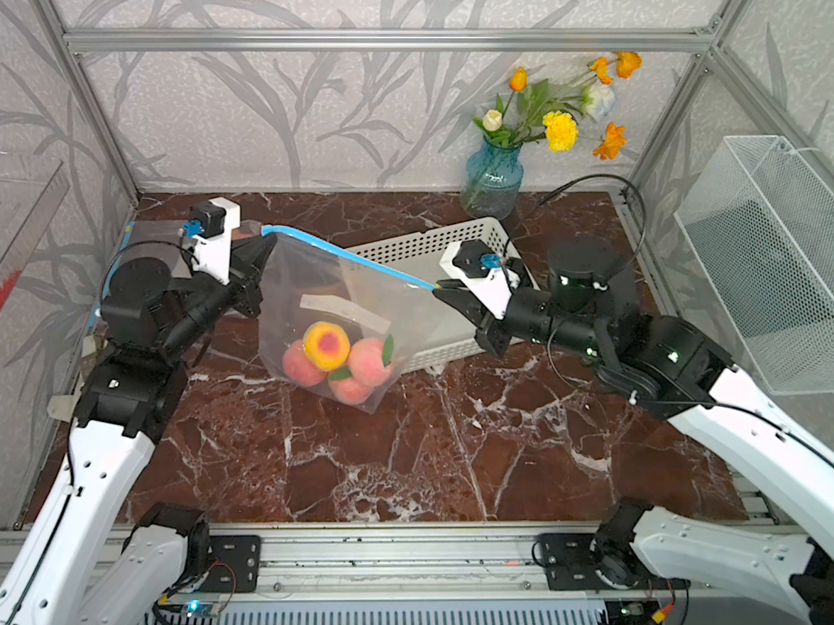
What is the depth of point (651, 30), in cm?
96.5
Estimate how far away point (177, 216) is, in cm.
118.9
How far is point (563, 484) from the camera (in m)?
0.826
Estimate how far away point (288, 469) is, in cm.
83.8
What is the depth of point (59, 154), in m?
1.000
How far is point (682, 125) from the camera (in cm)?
108.7
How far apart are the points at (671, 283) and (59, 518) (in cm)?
116.0
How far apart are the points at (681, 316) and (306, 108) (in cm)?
88.7
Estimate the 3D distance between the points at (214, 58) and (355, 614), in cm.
95.3
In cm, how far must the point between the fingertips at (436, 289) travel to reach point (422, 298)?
2.1
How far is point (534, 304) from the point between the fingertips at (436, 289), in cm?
13.4
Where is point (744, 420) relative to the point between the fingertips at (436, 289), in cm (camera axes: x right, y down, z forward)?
21.8, 8.4, -22.3
